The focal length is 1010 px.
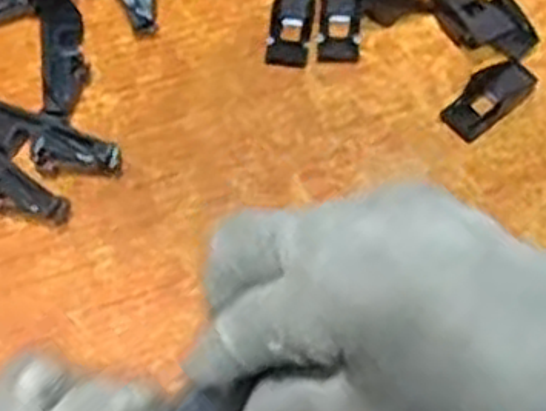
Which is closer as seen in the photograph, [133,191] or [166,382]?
[166,382]

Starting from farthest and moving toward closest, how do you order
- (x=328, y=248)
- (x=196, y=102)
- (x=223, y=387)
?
1. (x=196, y=102)
2. (x=223, y=387)
3. (x=328, y=248)

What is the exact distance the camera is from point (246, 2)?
0.464 m

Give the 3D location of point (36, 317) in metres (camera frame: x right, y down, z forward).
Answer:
(-0.093, 0.044, 0.390)

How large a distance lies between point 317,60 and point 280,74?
17 mm

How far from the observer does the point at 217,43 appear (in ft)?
1.492

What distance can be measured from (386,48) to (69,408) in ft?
0.735

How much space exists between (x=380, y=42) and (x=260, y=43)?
53 mm

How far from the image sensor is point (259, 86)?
443 mm

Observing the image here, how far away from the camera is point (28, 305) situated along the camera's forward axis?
393 mm

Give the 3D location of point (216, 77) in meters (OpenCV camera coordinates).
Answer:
(-0.025, -0.055, 0.446)

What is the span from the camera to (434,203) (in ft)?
1.077

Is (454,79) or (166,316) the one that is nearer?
(166,316)

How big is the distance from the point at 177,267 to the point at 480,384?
0.142 m

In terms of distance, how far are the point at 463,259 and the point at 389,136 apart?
4.96 inches

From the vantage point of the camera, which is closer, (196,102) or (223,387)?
(223,387)

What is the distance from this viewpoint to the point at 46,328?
0.388 meters

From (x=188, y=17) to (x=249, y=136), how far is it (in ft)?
0.230

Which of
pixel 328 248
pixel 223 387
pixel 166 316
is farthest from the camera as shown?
pixel 166 316

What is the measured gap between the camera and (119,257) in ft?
1.324

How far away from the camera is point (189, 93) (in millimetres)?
443

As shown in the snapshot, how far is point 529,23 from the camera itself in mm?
443

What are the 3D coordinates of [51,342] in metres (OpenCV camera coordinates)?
(-0.086, 0.053, 0.385)
